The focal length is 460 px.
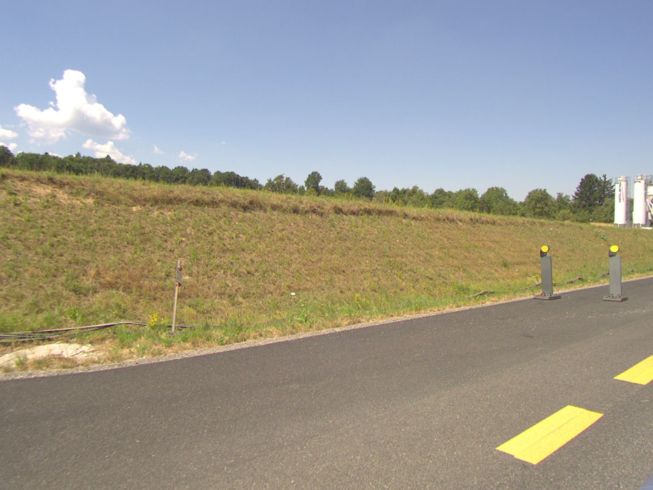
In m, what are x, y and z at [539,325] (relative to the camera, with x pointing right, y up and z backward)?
(3.84, -1.40, -8.59)

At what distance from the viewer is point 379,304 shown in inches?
492

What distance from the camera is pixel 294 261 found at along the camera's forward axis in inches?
531

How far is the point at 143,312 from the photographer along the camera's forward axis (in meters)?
9.07

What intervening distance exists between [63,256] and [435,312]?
8.19 metres

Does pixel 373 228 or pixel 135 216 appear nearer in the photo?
pixel 135 216

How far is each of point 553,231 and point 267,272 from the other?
2446 cm

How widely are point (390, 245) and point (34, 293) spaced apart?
1197cm

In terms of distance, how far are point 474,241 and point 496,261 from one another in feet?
5.53

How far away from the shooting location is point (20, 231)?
9735 mm

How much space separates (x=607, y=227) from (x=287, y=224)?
115 feet

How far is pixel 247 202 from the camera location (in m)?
15.2

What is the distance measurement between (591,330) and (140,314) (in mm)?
8261

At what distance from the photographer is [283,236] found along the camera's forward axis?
1454 cm

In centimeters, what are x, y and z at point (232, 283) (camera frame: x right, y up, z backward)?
(-230, -90, -1119)

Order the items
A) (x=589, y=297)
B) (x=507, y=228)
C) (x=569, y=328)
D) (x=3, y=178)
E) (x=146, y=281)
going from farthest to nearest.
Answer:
(x=507, y=228), (x=589, y=297), (x=3, y=178), (x=146, y=281), (x=569, y=328)

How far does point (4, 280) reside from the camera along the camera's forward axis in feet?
27.9

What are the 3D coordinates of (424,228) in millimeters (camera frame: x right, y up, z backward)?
(4342, 718, -20887)

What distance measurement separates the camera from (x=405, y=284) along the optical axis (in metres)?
15.0

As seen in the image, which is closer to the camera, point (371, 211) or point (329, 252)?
point (329, 252)

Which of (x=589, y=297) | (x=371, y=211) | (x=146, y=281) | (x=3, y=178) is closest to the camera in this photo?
(x=146, y=281)

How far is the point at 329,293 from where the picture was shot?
40.1ft

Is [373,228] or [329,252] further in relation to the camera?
[373,228]
